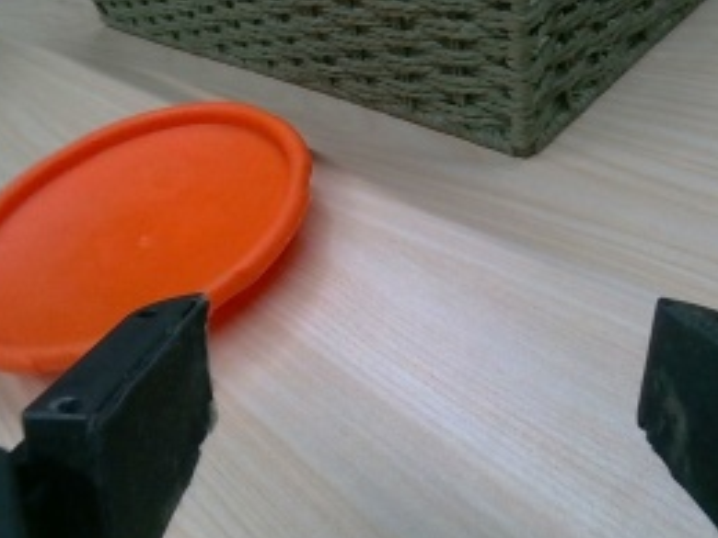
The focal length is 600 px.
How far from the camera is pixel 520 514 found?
0.142 meters

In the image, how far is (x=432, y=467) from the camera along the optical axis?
0.510 feet

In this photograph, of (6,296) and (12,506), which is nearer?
(12,506)

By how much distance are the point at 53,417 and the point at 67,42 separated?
0.475 m

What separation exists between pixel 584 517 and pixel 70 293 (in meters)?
0.193

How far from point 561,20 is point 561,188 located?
0.058m

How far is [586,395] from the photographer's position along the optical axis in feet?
0.519

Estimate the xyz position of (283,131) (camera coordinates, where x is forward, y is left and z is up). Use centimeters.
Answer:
(24.3, 3.0, 5.5)

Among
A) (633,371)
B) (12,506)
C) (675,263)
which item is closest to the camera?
(12,506)

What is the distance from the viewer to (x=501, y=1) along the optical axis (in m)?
0.197

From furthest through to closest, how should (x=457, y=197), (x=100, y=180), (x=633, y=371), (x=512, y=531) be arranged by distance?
(x=100, y=180) > (x=457, y=197) > (x=633, y=371) > (x=512, y=531)

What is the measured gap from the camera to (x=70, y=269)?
239 millimetres

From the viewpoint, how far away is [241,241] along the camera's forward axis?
226mm

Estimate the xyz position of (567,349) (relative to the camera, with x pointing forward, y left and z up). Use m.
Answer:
(0.170, -0.060, -0.023)

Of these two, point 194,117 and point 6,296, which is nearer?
point 6,296

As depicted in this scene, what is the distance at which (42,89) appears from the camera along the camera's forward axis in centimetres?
40.5

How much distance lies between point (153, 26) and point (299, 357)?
30.0 centimetres

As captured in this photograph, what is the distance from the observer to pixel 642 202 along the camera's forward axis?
20.1cm

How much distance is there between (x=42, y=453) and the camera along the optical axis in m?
0.063

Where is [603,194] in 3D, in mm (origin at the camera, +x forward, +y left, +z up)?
(208, -85, 26)

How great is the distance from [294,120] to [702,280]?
7.68 inches

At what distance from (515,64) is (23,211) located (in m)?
0.214

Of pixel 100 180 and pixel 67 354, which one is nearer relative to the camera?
pixel 67 354
